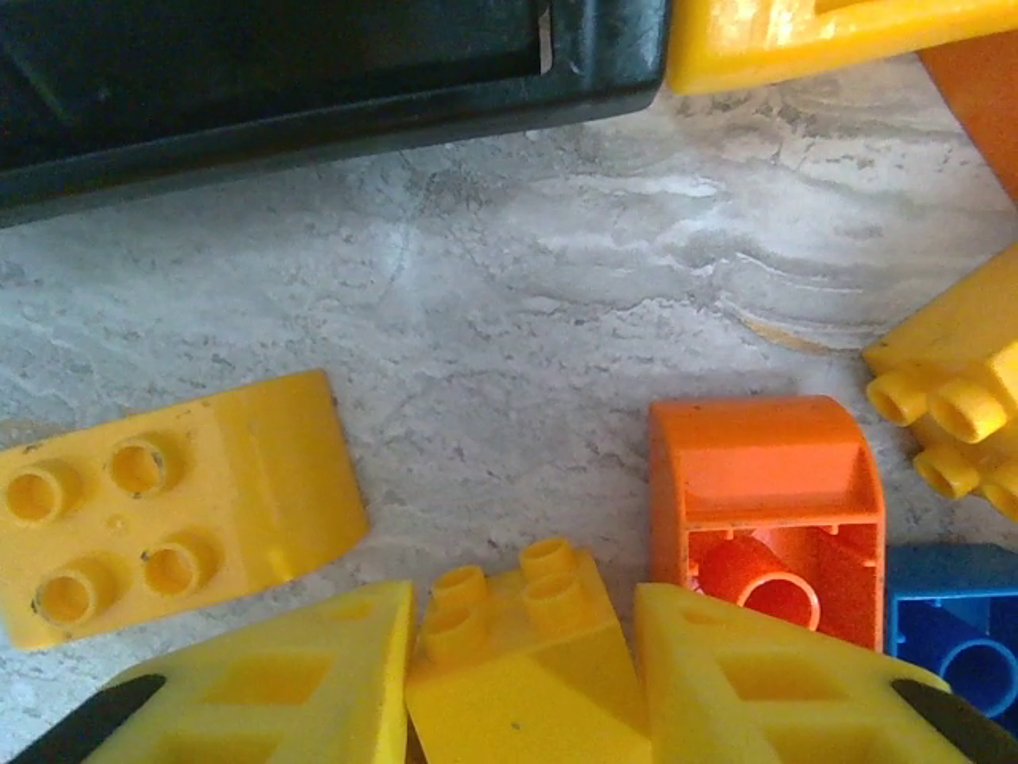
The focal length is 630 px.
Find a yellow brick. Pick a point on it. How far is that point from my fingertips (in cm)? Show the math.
Where the fingertips would meet: pixel (525, 617), depth ~ 9.3 cm
Yellow brick: pixel (210, 500), depth ~ 9.5 cm
Forward = object depth - fingertip depth = 9.5 - 9.3 = 0.2 cm
Right of the fingertips ~ -4.8 cm
Down from the fingertips ~ -1.7 cm
Distance = sqrt(forward**2 + right**2 + down**2) = sqrt(0.2**2 + (-4.8)**2 + (-1.7)**2) = 5.1 cm
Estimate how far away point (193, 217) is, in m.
0.110
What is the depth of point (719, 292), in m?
0.113
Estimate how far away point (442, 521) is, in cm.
11.6
